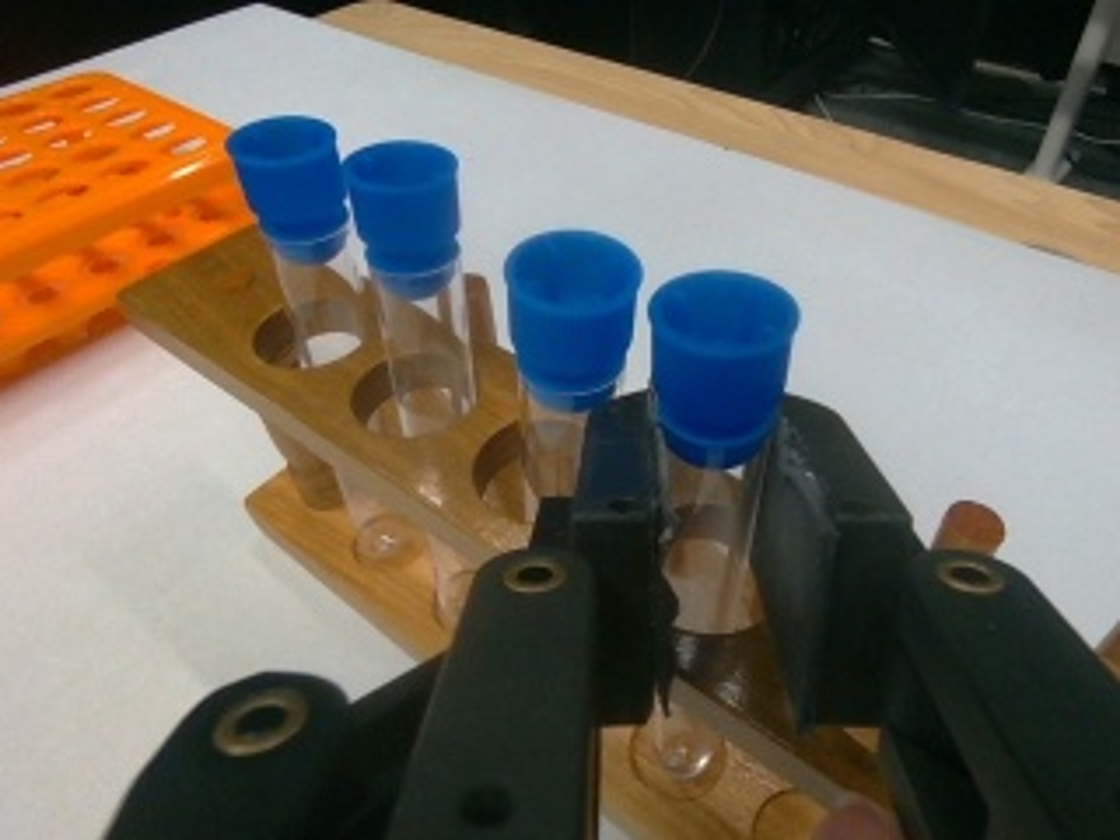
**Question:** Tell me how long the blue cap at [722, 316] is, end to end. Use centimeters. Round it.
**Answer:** 2 cm.

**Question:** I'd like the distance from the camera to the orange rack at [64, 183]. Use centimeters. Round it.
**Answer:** 27 cm.

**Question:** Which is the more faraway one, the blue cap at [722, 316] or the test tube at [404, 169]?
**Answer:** The test tube.

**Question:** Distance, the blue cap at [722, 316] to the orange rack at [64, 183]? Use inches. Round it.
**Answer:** 12 in.

